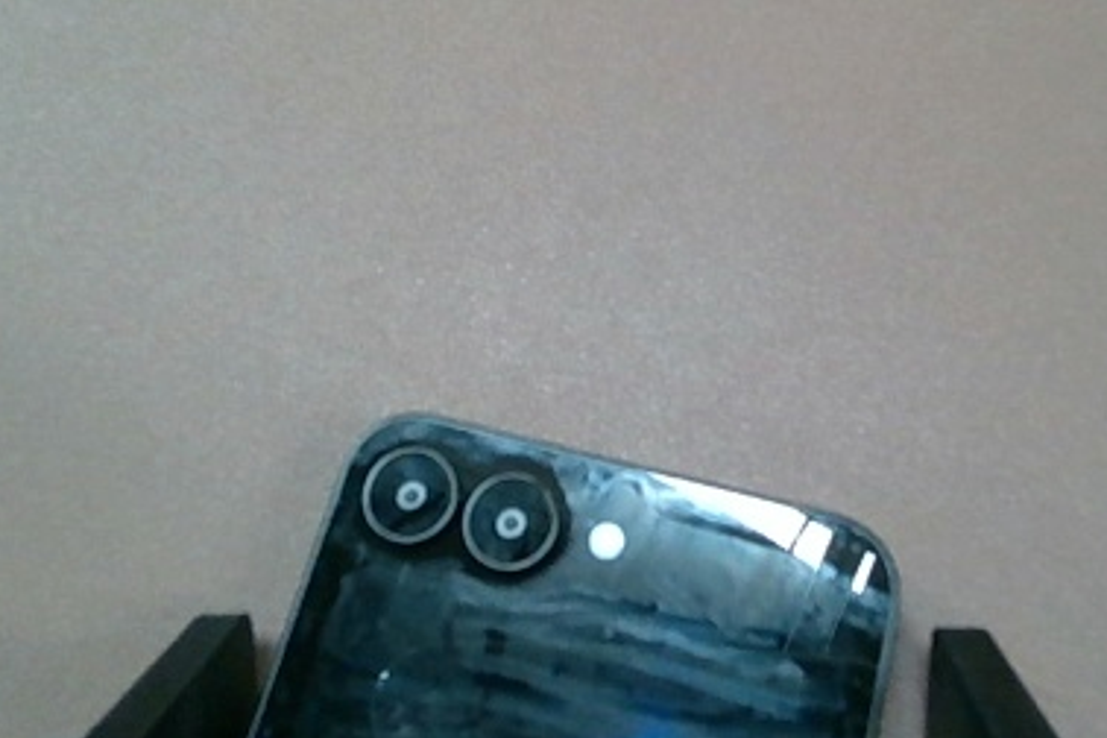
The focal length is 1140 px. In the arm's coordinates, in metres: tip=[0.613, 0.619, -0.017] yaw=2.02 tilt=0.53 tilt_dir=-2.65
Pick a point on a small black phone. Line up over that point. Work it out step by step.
Small black phone: pixel (569, 698)
Where the gripper would land: (603, 648)
Offset right in the image ≈ -0.003 m
Offset up in the image ≈ -0.008 m
Image right, in the arm's axes = (cos(yaw), sin(yaw)) = (cos(2.02), sin(2.02)) = (-0.434, 0.901)
Image up, in the arm's axes = (-sin(yaw), cos(yaw)) = (-0.901, -0.434)
Move = offset right × image right + offset up × image up = -0.003 × (-0.434, 0.901) + (-0.008) × (-0.901, -0.434) = (0.009, 0.001) m
New position = tip + move = (0.613, 0.619) + (0.009, 0.001) = (0.622, 0.620) m
Length of the move = √(0.009² + 0.001²) = 0.009 m
Lined up to begin with (within 0.02 m)? 0.009 < 0.02, so yes
